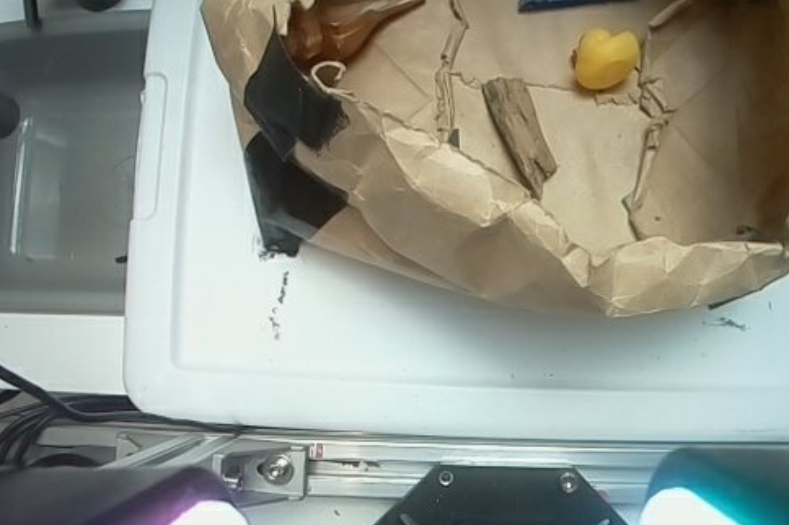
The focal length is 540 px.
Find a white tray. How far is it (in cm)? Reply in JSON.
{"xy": [470, 359], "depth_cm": 27.9}
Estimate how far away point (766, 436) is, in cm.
27.0
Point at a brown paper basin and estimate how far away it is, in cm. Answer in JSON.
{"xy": [617, 277], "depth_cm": 16.8}
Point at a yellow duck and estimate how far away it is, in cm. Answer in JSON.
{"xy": [607, 61], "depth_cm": 26.4}
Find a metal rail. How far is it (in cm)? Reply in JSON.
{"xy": [308, 463], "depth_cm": 28.1}
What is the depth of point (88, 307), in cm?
29.2
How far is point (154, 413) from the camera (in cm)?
28.5
